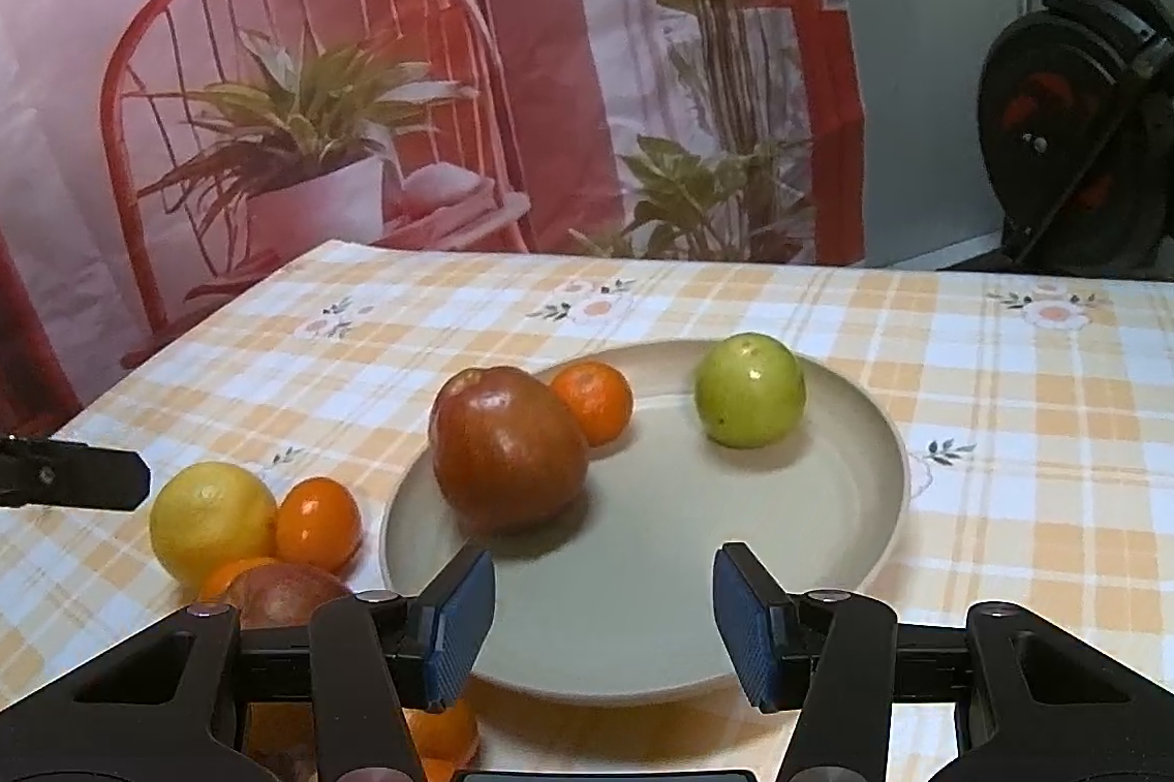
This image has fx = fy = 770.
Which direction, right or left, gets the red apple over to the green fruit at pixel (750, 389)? right
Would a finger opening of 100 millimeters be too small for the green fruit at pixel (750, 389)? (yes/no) no
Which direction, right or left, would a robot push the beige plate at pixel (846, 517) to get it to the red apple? left
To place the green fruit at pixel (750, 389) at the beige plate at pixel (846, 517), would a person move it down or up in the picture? down
